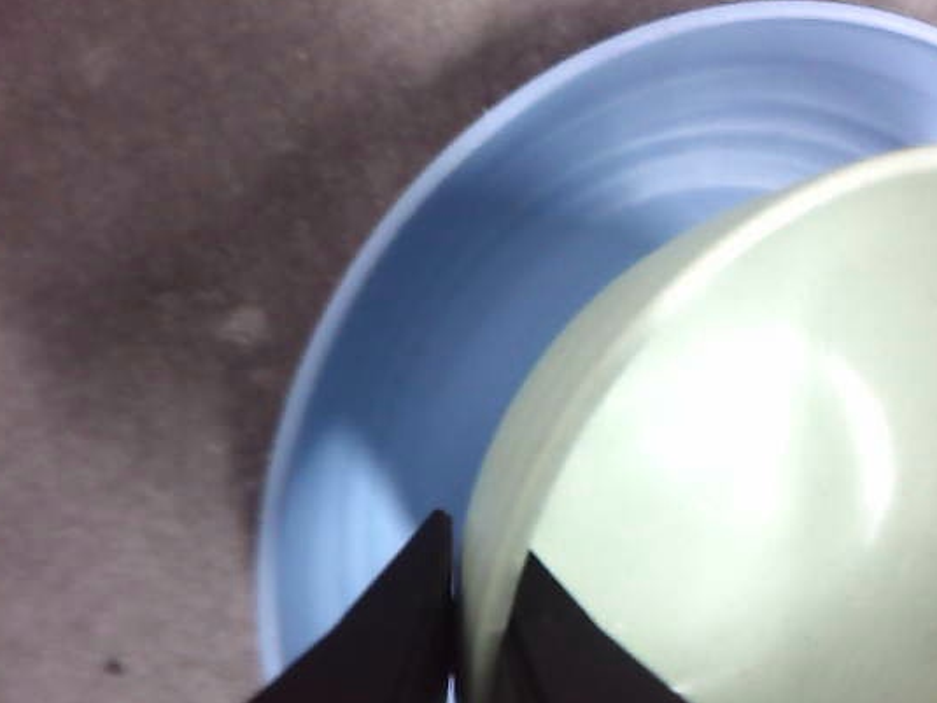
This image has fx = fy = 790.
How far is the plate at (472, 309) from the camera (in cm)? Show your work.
True span ~ 14.3 cm
Edges: (267, 475), (904, 17)
Apparent span = sqrt((904 - 267)**2 + (475 - 17)**2) = 785 px
Distance from the camera = focal length * true span / apparent span = 790 * 14.3 / 785 = 14.4 cm
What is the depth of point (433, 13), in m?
0.156
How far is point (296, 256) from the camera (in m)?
0.155
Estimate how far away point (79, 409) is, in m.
0.149
